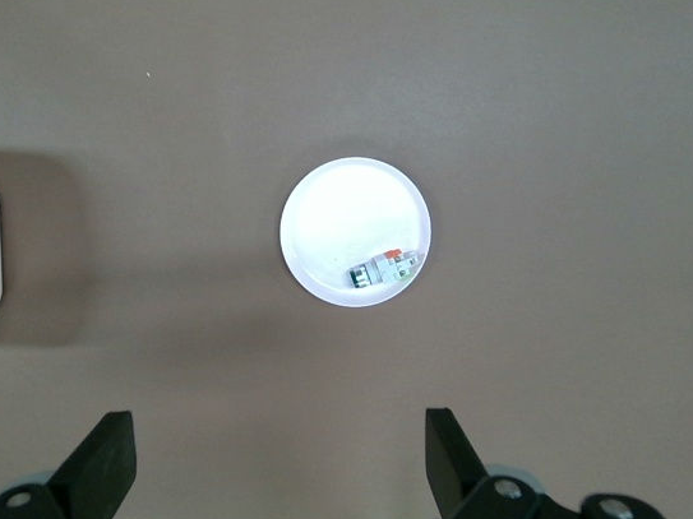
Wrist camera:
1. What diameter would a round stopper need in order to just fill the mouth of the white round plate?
17.0 centimetres
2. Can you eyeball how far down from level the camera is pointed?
80 deg
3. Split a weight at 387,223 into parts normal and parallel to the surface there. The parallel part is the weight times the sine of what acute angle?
1 deg
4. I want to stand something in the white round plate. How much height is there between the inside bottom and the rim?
1.4 centimetres
